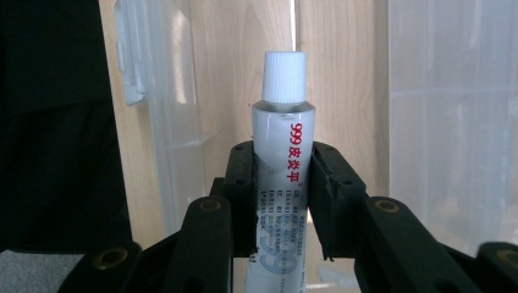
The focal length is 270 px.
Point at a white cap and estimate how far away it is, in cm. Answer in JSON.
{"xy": [285, 64], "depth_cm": 8.8}
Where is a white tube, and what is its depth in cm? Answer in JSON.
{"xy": [282, 112], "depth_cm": 8.7}
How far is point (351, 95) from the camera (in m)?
0.245
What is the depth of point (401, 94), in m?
0.248
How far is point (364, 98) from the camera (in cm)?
24.6
